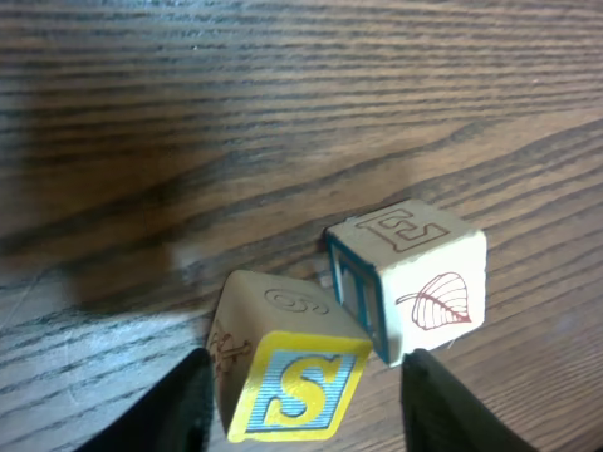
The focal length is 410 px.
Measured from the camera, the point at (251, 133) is 0.100m away.
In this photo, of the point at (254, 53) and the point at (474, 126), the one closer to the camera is the point at (254, 53).
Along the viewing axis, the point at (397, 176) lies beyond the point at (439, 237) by 0.021m.
